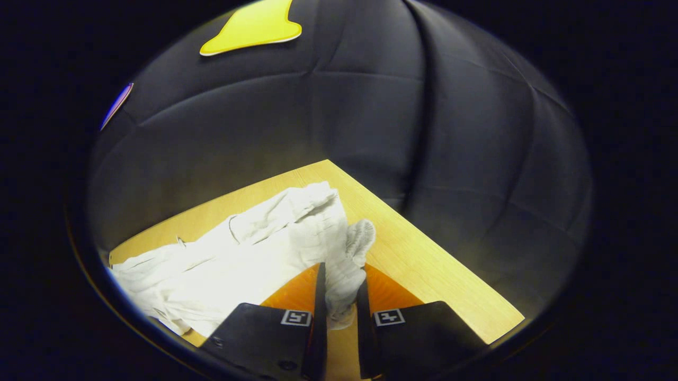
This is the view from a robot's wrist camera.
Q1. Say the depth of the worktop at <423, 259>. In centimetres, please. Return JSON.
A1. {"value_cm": 16.0}

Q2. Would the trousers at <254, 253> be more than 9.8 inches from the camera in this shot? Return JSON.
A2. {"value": false}

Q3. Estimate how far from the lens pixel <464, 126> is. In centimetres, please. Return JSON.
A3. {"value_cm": 27.8}

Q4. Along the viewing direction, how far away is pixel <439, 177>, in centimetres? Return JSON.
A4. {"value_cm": 37.2}

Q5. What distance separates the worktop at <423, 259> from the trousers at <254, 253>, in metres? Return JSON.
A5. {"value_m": 0.188}

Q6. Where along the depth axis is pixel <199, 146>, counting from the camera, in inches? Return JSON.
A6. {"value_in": 8.0}

